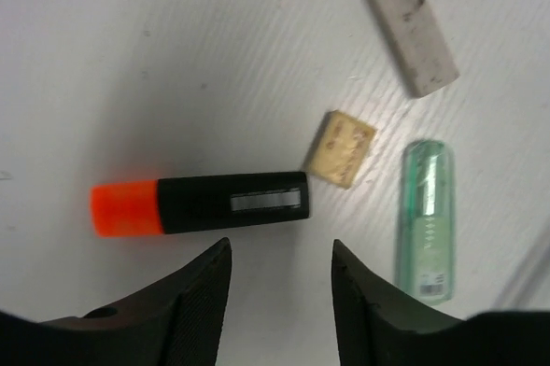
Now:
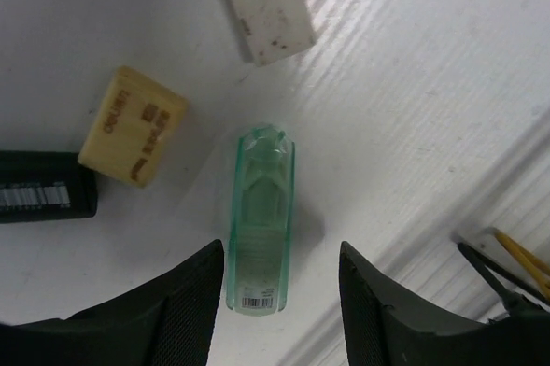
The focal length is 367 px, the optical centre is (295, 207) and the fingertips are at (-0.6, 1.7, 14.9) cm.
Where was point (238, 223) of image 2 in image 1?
[413, 216]
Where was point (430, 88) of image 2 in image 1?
[542, 102]
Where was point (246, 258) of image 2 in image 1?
[420, 247]
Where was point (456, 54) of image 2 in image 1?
out of view
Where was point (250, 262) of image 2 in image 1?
[424, 251]
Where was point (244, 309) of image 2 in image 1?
[421, 297]
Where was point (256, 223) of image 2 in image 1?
[426, 215]
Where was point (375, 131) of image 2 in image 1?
[506, 138]
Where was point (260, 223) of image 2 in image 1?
[429, 215]
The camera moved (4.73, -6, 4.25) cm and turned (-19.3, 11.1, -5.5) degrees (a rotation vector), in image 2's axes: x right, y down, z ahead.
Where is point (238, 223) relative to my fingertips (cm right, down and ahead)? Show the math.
Same point in image 1: (413, 216)
Lens distortion: small
With the camera's turn undone = (413, 216) rotated by (19.3, -11.1, 5.5) degrees = (346, 99)
Shift in y = 99 - 223 = -124 px
Pixels from centre = 99 - 207 = -108 px
Depth = (focal length * move down - pixels from centre * move ahead) / shift = (367 * (-6) - (-108) * 4.25) / (-124) = (-2202 - (-459)) / (-124) = -1743 / (-124) = 14.1 cm
Right of the camera = (x - centre x) * depth / focal length = (238 - 295) * 14.1 / 367 = -2.2 cm
Down from the camera = (y - centre y) * depth / focal length = (223 - 207) * 14.1 / 367 = 0.6 cm
From the fingertips = (right, down, depth) - fingertips = (-2.2, 0.6, 14.1) - (-0.6, 1.7, 14.9) = (-1.6, -1.1, -0.8) cm
Between the fingers? maybe
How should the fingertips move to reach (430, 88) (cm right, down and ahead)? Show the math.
Same point in image 1: (542, 102)
Lens distortion: small
With the camera's turn undone = (542, 102) rotated by (19.3, -11.1, 5.5) degrees = (492, -6)
Shift in y = -6 - 88 = -94 px
Pixels from centre = -6 - 207 = -213 px
Depth = (focal length * move down - pixels from centre * move ahead) / shift = (367 * (-6) - (-213) * 4.25) / (-94) = (-2202 - (-905.25)) / (-94) = -1296.75 / (-94) = 13.8 cm
Right of the camera = (x - centre x) * depth / focal length = (430 - 295) * 13.8 / 367 = 5.1 cm
Down from the camera = (y - centre y) * depth / focal length = (88 - 207) * 13.8 / 367 = -4.5 cm
From the fingertips = (right, down, depth) - fingertips = (5.1, -4.5, 13.8) - (-0.6, 1.7, 14.9) = (5.7, -6.2, -1.1) cm
Between the fingers? no
